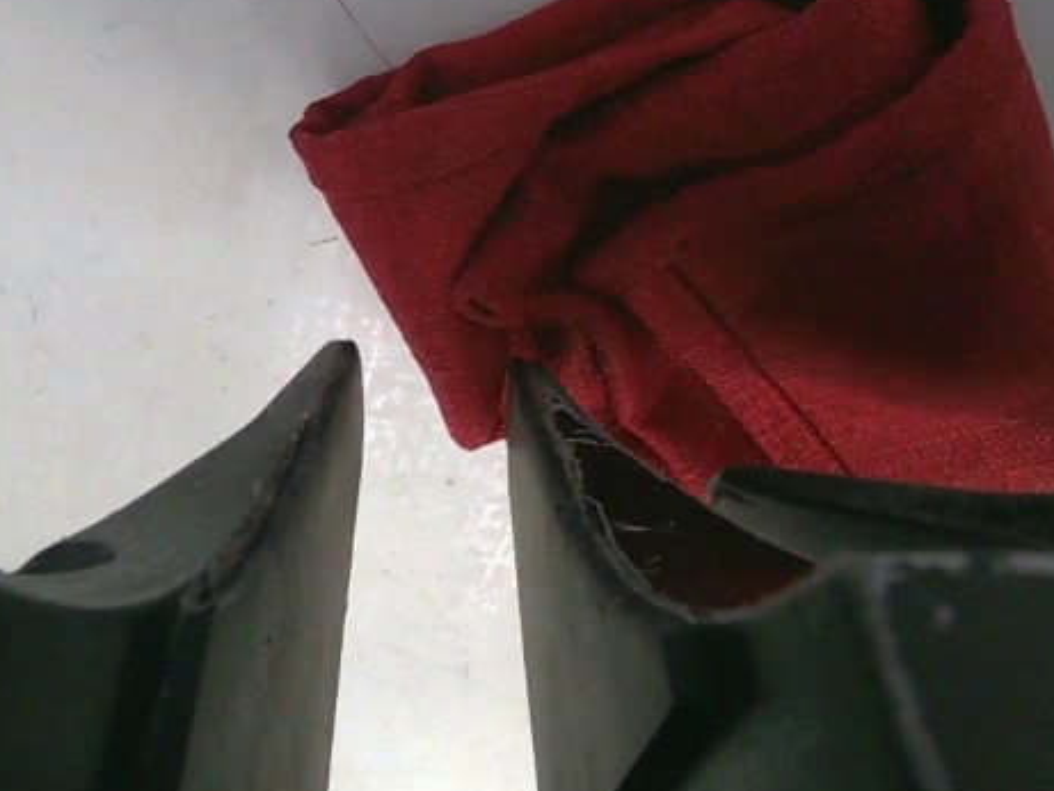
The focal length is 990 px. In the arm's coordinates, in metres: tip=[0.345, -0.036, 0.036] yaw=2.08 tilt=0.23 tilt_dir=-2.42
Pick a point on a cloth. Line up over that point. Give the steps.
Cloth: at (698, 190)
Where the gripper would land: (427, 370)
Error right in the image ≈ 0.038 m
Error up in the image ≈ 0.031 m
Image right, in the arm's axes = (cos(yaw), sin(yaw)) = (cos(2.08), sin(2.08)) = (-0.487, 0.873)
Image up, in the arm's axes = (-sin(yaw), cos(yaw)) = (-0.873, -0.487)
Move = error right * image right + error up * image up = 0.038 * (-0.487, 0.873) + 0.031 * (-0.873, -0.487) = (-0.046, 0.018) m
Goal = tip + move = (0.345, -0.036) + (-0.046, 0.018) = (0.299, -0.018) m
Distance to move = sqrt((-0.046)^2 + 0.018^2) = 0.049 m
Lined up before the move (within 0.02 m)? 0.049 >= 0.02, so no
